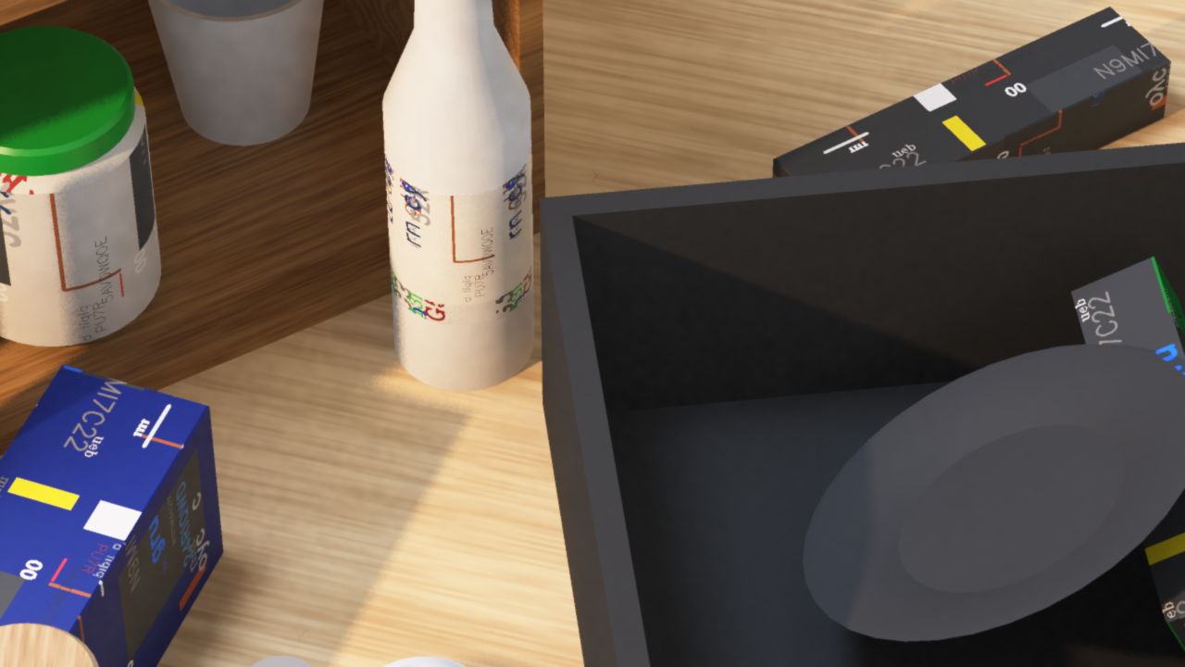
[request] Depth estimate for point 486,181, please. Roughly is fine.
[reply] 1.7 m
[request] Range to point 1016,159? Roughly is fine.
[reply] 1.7 m
[request] Between the plate near 1000,493 and point 404,146, how far is it? Roughly is fine.
[reply] 0.3 m
[request] Does point 386,124 fall at a range of less than 0.8 m from the camera? (yes/no)
[reply] no
[request] What's the distance to the plate near 1000,493 from the camera position? Roughly is fine.
[reply] 1.6 m
[request] Point 585,510 from point 837,183, distance? Roughly is fine.
[reply] 0.2 m
[request] Estimate the camera's range to point 404,146. Roughly is fine.
[reply] 1.7 m
